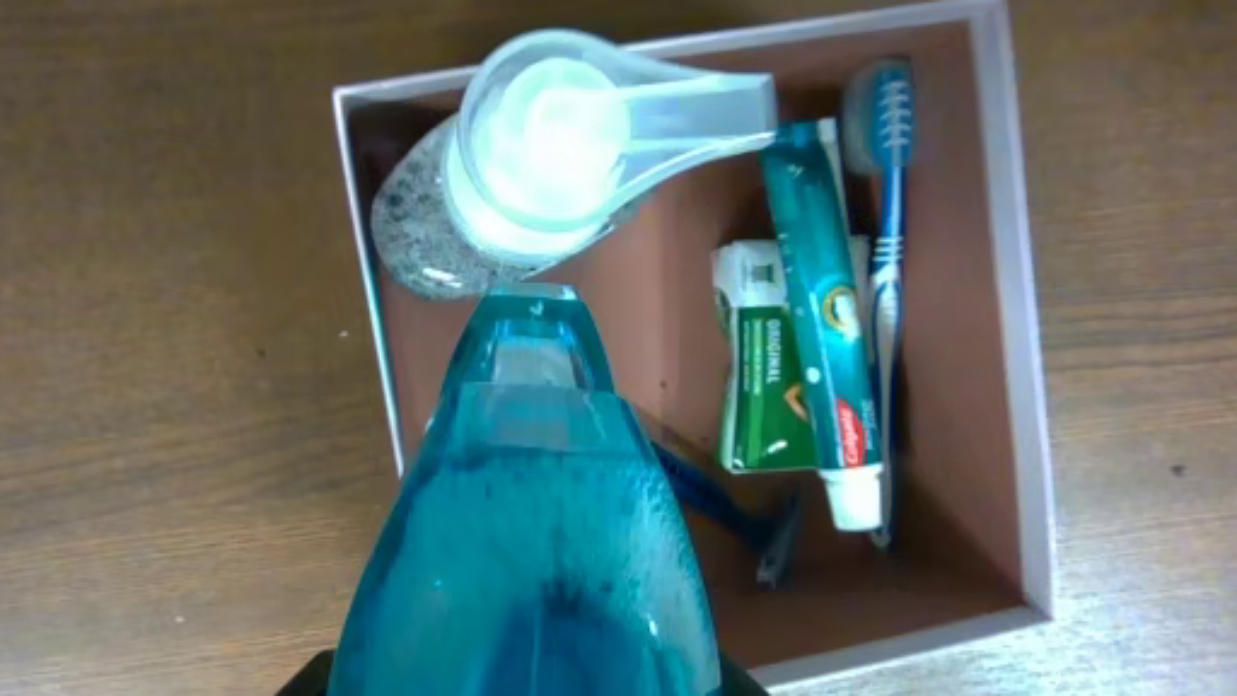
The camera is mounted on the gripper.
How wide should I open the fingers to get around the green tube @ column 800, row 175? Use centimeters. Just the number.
2.1
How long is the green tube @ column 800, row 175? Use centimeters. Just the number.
14.5
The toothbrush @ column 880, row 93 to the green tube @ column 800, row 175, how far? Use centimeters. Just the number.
3.6
